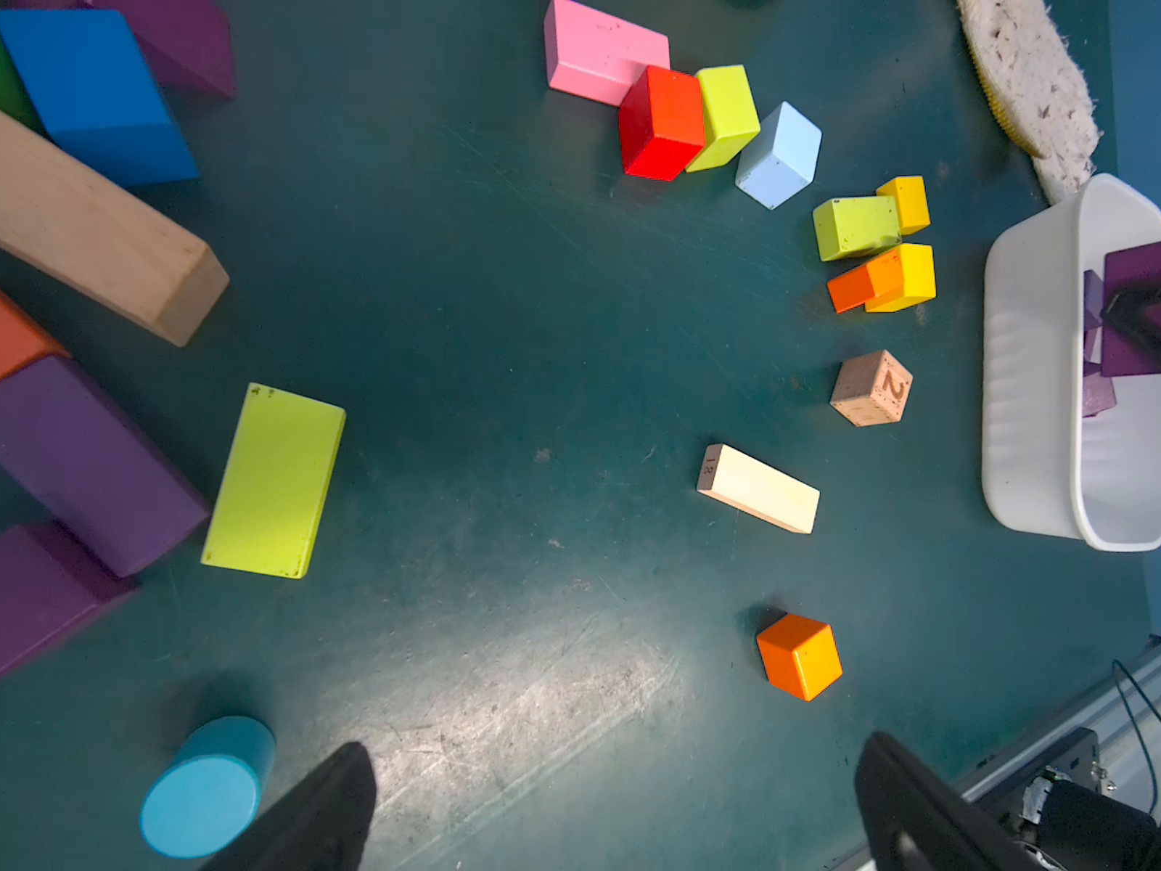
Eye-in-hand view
Query: To bring the camera into contact with one of the purple wedge brick located at (x=43, y=422) or the cube located at (x=798, y=648), which needs more travel?
Result: The cube.
Query: Scanning the photo from its left edge to its right, does the centre come after or before the white storage bin located at (x=1074, y=467)?
Result: Before.
Query: If the image were spun half a turn in its own plane, would the purple wedge brick located at (x=43, y=422) lie to the right or left of the cube located at (x=798, y=648)?
Result: Right.
Query: If you ran a tape measure from the lens to each object, which of the cube located at (x=798, y=648) or the purple wedge brick located at (x=43, y=422) would give the larger reading?
Result: The cube.
Query: If the purple wedge brick located at (x=43, y=422) were turned to face the cube located at (x=798, y=648), would it be facing to the left or right in the photo?
Result: Right.
Query: In standard image coordinates, where y grows downward, which of the cube located at (x=798, y=648) or the purple wedge brick located at (x=43, y=422) has the smaller y value?
Result: The purple wedge brick.
